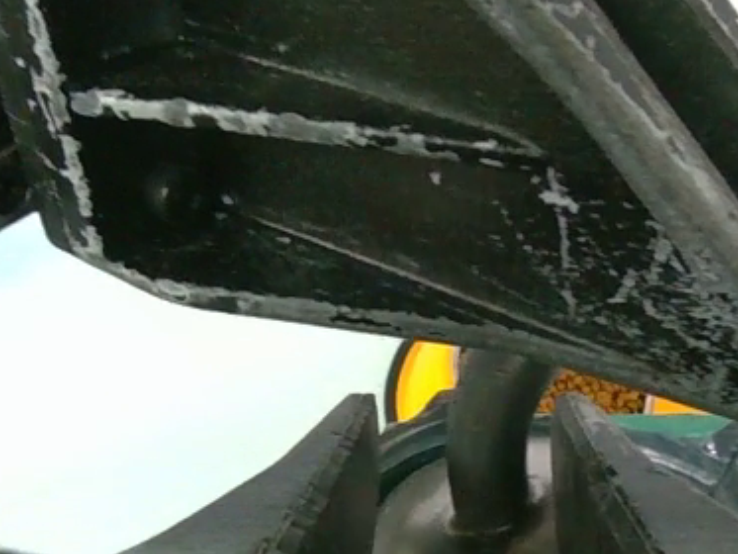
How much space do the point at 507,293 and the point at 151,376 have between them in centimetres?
52.0

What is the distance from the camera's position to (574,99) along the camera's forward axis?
77mm

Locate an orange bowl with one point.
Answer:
(424,378)

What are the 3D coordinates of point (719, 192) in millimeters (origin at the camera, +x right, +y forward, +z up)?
(33, 78, 8)

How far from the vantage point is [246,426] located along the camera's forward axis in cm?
57.0

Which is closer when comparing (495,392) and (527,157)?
(527,157)

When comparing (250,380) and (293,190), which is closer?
(293,190)

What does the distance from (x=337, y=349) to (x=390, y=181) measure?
524mm

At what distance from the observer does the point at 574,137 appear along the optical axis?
82 mm

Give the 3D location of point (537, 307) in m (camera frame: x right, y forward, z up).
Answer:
(0.019, 0.094, -0.003)

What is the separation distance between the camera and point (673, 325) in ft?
0.28

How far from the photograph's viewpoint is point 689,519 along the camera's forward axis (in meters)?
0.08

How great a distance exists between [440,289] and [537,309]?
0.01 meters

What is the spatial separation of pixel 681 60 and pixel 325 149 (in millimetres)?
41

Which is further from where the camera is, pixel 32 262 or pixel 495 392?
pixel 32 262

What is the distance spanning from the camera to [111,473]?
540 millimetres

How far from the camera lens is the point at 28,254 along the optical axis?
25.28 inches

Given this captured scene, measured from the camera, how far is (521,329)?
95 mm
